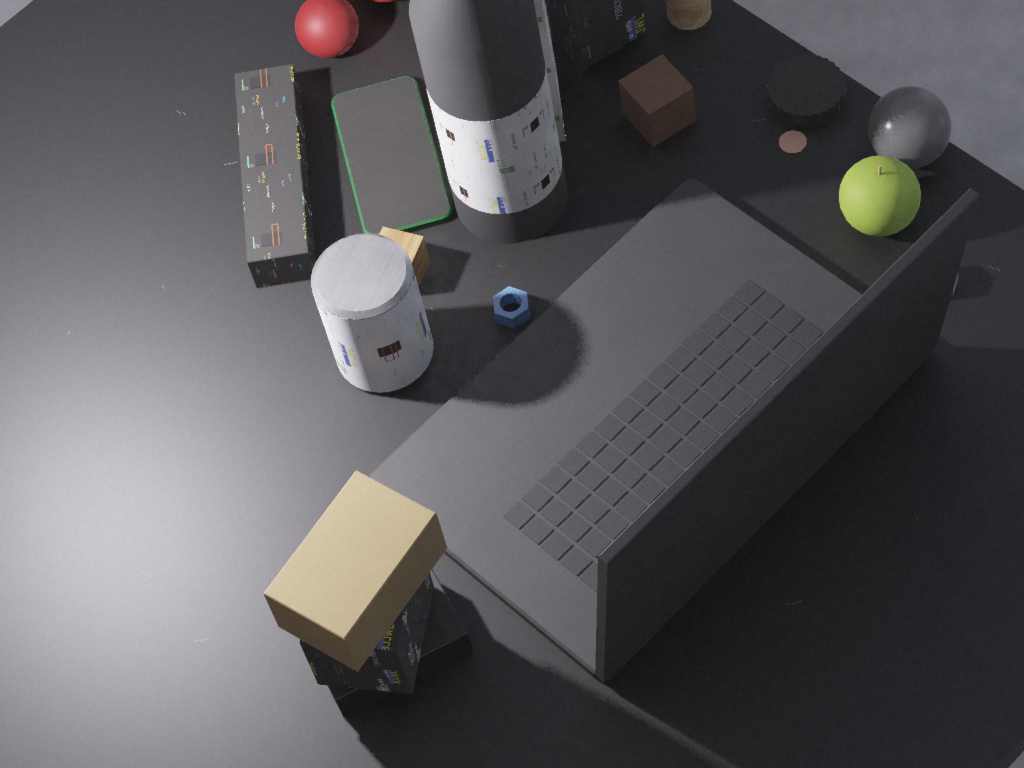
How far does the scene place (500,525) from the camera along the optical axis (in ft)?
5.932

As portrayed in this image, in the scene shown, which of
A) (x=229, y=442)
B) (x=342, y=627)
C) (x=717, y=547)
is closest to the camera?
(x=342, y=627)

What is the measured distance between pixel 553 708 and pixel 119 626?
32.3 centimetres

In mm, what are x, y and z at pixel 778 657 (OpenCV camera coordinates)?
(183, 188, 1742)

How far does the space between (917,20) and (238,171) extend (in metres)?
1.191

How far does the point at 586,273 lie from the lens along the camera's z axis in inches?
75.26

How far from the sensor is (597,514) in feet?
5.912

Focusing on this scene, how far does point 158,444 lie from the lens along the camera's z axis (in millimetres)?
1893

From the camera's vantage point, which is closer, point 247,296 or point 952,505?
point 952,505

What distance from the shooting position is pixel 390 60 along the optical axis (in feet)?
6.751

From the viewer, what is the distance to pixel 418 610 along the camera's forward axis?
172.5cm

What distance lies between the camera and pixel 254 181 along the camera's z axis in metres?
1.964

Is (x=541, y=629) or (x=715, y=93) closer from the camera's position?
(x=541, y=629)

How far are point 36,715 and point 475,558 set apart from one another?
32.9 cm

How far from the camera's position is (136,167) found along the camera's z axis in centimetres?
203.2

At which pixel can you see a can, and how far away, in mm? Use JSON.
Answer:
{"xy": [372, 312], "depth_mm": 1800}

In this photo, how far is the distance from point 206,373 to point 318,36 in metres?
0.301

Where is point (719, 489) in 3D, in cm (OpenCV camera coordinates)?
(13.4, 6.8, 163.2)
